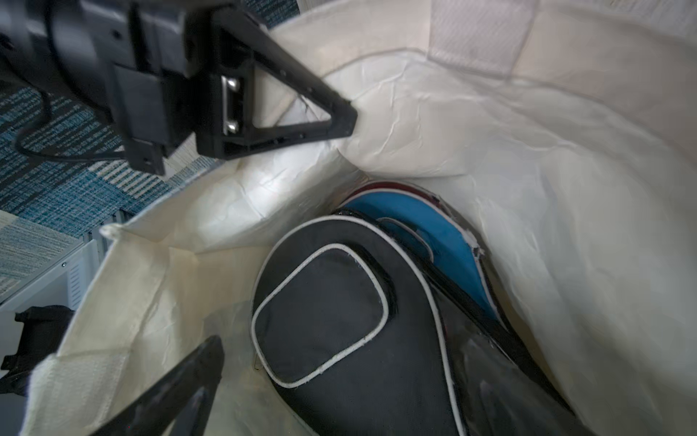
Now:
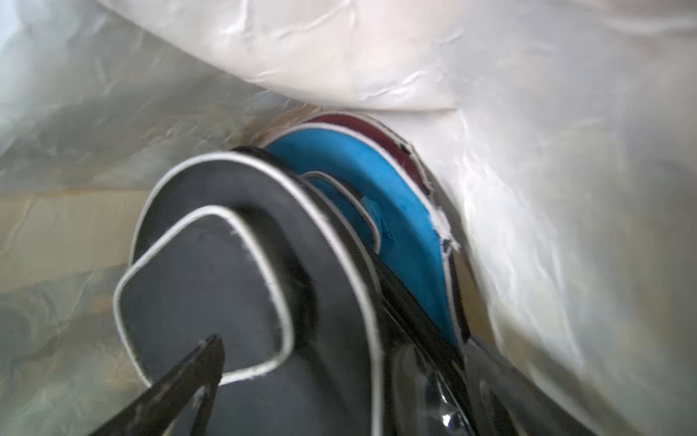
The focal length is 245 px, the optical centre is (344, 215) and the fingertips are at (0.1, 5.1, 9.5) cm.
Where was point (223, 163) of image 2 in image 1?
[329, 221]
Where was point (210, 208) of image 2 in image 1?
[331, 245]
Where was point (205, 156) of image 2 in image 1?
[317, 219]
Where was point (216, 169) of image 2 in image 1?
[324, 225]
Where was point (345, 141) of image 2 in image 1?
[399, 197]
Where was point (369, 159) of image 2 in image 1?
[417, 206]
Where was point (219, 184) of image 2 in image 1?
[326, 232]
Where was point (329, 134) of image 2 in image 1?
[388, 194]
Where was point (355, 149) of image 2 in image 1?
[406, 201]
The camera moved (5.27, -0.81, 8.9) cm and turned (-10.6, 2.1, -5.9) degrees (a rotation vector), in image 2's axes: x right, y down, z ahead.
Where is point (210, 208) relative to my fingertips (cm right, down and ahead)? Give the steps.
Same point in image 1: (331, 245)
Lens distortion: small
Corrected for the turn = (331, 245) rotated by (10.6, -2.1, 5.9) degrees = (321, 198)
Disparity in x = 321 - 210 = 111 px
Pixels from centre = 321 - 344 = -23 px
Depth = (focal length × move right - pixels from centre × move ahead) / disparity = (245 × 5.27 - (-23) × 8.9) / 111 = (1291.15 - (-204.7)) / 111 = 1495.85 / 111 = 13.5 cm
Right of the camera = (x - centre x) × depth / focal length = (210 - 344) × 13.5 / 245 = -7.4 cm
Down from the camera = (y - centre y) × depth / focal length = (208 - 215) × 13.5 / 245 = -0.4 cm
From the fingertips = (right, down, depth) - fingertips = (-7.4, -0.4, 13.5) - (0.1, 5.1, 9.5) = (-7.5, -5.5, 4.0) cm
Between the fingers? no
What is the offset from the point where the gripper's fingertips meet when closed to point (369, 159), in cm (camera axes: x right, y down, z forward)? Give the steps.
Same point in image 1: (417, 206)
Lens distortion: small
Corrected for the turn = (417, 206) rotated by (10.6, -2.1, 5.9) degrees = (412, 167)
Disparity in x = 412 - 369 = 43 px
Pixels from centre = 412 - 344 = 68 px
Depth = (focal length × move right - pixels from centre × move ahead) / disparity = (245 × 5.27 - 68 × 8.9) / 43 = (1291.15 - 605.2) / 43 = 685.95 / 43 = 16.0 cm
Right of the camera ≈ 1.6 cm
Down from the camera ≈ -3.4 cm
From the fingertips = (right, down, depth) - fingertips = (1.6, -3.4, 16.0) - (0.1, 5.1, 9.5) = (1.5, -8.5, 6.5) cm
Between the fingers? no
